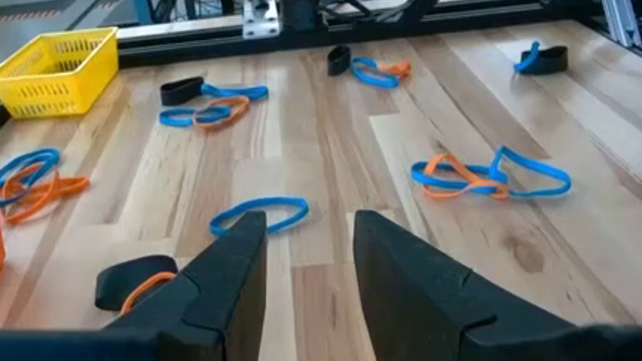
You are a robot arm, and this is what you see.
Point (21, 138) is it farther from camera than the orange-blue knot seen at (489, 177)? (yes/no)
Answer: Yes.
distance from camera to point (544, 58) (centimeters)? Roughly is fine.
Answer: 53 cm.
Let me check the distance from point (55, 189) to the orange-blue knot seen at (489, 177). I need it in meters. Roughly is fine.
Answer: 0.36 m.
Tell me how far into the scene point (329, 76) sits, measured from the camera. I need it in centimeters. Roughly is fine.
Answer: 57 cm.
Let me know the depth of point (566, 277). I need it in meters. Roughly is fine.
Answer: 0.31 m.
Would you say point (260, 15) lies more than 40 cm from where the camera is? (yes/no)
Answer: Yes.
